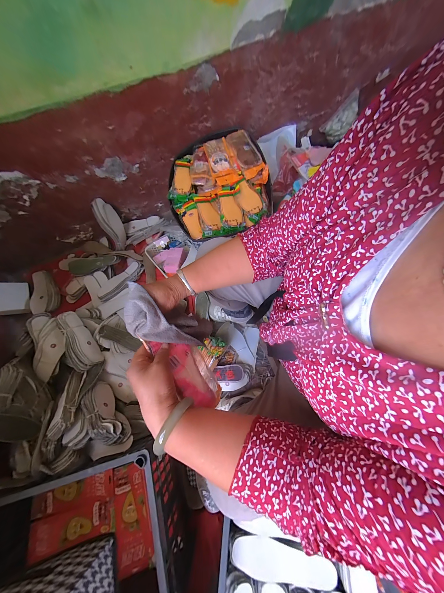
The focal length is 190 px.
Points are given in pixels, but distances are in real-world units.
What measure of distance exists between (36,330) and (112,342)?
26.4 cm

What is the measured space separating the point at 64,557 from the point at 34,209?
110.2 centimetres

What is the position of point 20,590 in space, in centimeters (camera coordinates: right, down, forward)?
(-32.8, 47.8, 30.5)

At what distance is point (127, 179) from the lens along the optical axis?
86.7cm

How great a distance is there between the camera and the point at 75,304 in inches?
35.39

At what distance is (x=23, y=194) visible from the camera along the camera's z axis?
738mm

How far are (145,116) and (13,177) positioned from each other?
21.09 inches

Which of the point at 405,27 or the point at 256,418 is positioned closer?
the point at 256,418

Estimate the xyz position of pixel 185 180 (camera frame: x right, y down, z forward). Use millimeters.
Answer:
(-137, -432, 697)

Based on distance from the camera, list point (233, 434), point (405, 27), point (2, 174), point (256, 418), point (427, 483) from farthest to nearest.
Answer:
point (405, 27) → point (2, 174) → point (256, 418) → point (233, 434) → point (427, 483)

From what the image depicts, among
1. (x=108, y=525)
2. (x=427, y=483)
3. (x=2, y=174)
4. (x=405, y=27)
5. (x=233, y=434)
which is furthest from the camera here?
(x=405, y=27)

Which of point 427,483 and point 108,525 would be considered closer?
point 427,483

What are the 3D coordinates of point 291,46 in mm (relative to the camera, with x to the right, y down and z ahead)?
(258, -932, 697)

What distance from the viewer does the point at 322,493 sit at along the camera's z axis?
193 mm

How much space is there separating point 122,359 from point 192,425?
0.599 m

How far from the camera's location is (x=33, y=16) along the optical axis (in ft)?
1.595

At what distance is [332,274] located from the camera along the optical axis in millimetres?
199

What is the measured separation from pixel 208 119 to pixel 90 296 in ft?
3.109

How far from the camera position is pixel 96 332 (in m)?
0.763

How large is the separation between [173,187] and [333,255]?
68.9 cm

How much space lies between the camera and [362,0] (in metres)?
0.689

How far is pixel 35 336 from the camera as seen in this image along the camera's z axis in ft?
2.274

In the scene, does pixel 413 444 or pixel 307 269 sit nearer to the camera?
pixel 413 444
